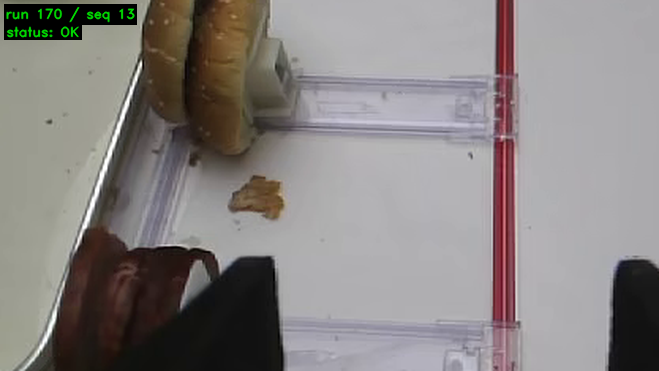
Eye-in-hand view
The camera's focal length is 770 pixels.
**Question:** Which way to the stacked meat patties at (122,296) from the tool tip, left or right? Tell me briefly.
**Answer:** Left, I think.

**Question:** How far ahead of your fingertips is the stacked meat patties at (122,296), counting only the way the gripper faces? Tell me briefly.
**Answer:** Estimated 5.5 inches.

